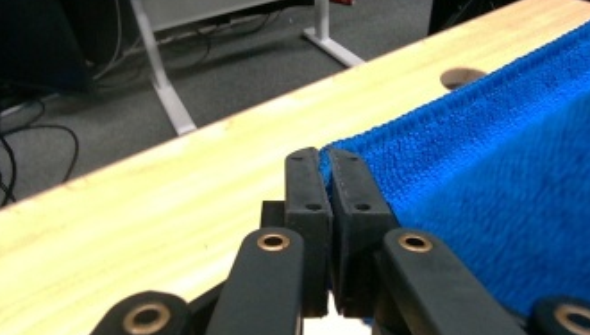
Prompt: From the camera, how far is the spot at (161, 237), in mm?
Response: Roughly 256 mm.

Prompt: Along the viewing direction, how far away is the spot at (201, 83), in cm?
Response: Its depth is about 156.9 cm.

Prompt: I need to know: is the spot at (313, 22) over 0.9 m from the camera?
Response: Yes

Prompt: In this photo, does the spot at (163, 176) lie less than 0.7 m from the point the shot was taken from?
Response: Yes

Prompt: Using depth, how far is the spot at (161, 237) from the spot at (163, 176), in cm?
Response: Somewhere around 5.9 cm.

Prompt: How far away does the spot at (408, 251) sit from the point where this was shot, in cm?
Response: I'd estimate 6.8 cm.

